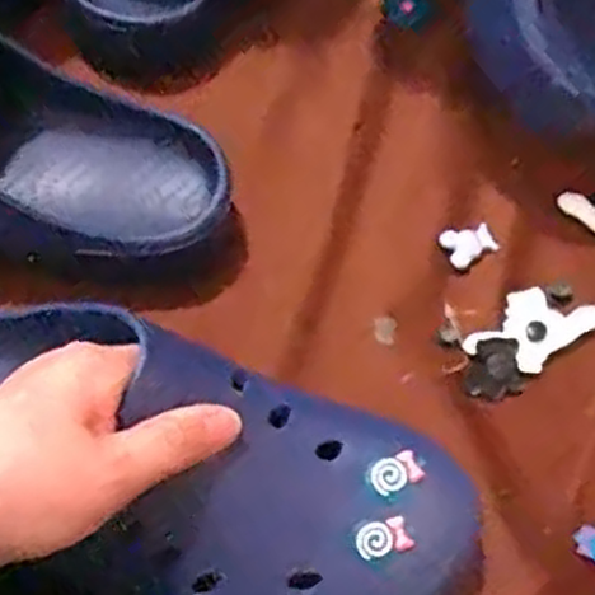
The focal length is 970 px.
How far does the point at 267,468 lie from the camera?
0.38 metres

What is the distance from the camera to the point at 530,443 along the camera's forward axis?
0.46 meters

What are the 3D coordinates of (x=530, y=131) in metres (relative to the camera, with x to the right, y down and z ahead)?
(0.116, -0.082, 0.509)

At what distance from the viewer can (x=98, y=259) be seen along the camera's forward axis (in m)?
0.44

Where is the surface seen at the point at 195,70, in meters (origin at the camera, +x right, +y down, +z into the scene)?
(-0.055, -0.119, 0.525)

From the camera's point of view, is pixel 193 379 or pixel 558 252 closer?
pixel 193 379

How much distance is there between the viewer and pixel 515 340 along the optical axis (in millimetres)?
465

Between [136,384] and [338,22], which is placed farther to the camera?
[338,22]

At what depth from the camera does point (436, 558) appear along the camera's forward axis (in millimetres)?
381

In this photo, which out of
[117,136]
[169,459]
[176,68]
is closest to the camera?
[169,459]

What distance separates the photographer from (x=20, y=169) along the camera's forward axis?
1.558 ft

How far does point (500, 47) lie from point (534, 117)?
0.04m

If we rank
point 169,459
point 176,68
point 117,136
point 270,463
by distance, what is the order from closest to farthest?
point 169,459 → point 270,463 → point 117,136 → point 176,68

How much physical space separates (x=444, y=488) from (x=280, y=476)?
2.61 inches

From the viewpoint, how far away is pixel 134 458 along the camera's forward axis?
0.33 m

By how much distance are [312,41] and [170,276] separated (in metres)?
0.17

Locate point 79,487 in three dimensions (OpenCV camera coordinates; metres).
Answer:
(-0.072, 0.063, 0.314)

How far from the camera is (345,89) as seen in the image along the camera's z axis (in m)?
0.56

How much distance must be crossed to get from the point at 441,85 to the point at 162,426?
272 millimetres

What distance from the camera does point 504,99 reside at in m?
0.52

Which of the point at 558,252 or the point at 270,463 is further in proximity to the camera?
the point at 558,252

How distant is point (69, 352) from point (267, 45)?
252mm

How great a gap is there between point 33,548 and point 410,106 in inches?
12.36
